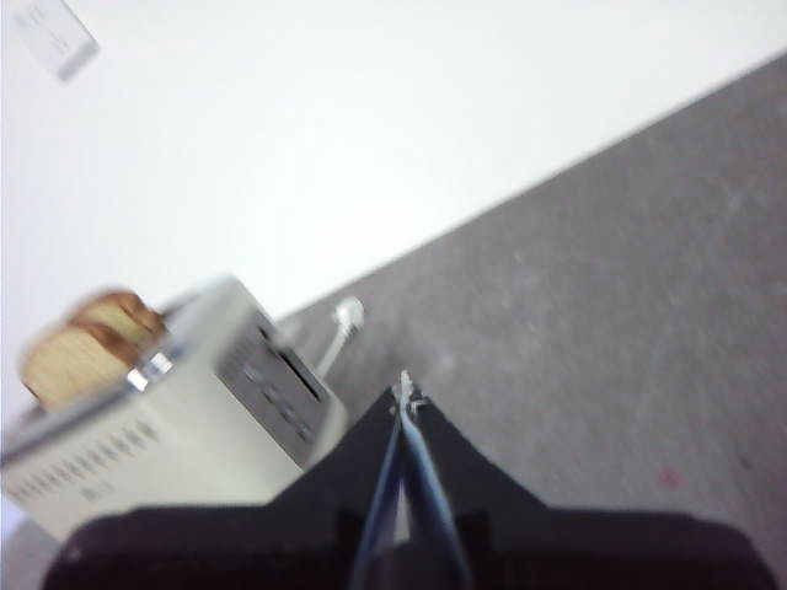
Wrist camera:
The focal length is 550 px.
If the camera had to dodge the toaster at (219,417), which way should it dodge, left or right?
Right
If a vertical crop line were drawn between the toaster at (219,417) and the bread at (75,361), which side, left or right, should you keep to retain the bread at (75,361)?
Left
